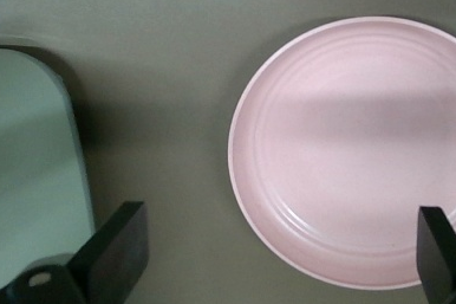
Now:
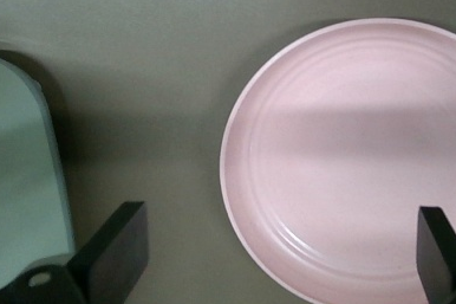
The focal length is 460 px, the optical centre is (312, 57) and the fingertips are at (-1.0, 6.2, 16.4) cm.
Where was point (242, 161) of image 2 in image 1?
[248, 148]
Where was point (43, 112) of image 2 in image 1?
[65, 103]
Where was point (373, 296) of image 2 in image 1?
[369, 270]
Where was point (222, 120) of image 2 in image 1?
[230, 110]
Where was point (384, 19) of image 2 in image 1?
[377, 17]
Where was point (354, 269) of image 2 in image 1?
[352, 246]
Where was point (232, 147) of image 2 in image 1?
[239, 134]
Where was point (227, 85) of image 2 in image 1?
[234, 78]
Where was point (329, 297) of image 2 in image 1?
[328, 272]
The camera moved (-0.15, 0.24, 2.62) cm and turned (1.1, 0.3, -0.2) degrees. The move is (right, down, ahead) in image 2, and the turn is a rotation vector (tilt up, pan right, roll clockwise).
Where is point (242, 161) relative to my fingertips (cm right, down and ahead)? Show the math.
Match in image 1: (248, 148)
Lens distortion: small
Corrected for the turn = (248, 148) rotated by (-1.1, -0.3, 0.2) degrees = (245, 157)
Disparity in y = 157 - 161 = -4 px, too small to triangulate
Depth by eye ≈ 29.8 cm
Right of the camera = (x - centre x) * depth / focal length = (242 - 312) * 29.8 / 460 = -4.5 cm
Down from the camera = (y - centre y) * depth / focal length = (161 - 57) * 29.8 / 460 = 6.7 cm
From the fingertips = (right, down, depth) - fingertips = (-4.5, 6.7, 29.8) - (-1.0, 6.2, 16.4) = (-3.5, 0.5, 13.4) cm
Between the fingers? no
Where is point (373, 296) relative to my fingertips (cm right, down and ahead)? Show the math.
Match in image 1: (369, 270)
Lens distortion: small
Corrected for the turn = (369, 270) rotated by (-1.1, -0.3, 0.2) degrees = (366, 281)
Disparity in y = 281 - 296 = -15 px
Pixels from centre = 281 - 57 = 224 px
Depth = (focal length * move down - pixels from centre * move ahead) / disparity = (460 * 0.24 - 224 * 2.62) / (-15) = (110.4 - 586.88) / (-15) = -476.48 / (-15) = 31.8 cm
Right of the camera ≈ 4.3 cm
Down from the camera ≈ 16.7 cm
From the fingertips = (right, down, depth) - fingertips = (4.3, 16.7, 31.8) - (-1.0, 6.2, 16.4) = (5.3, 10.5, 15.4) cm
Between the fingers? no
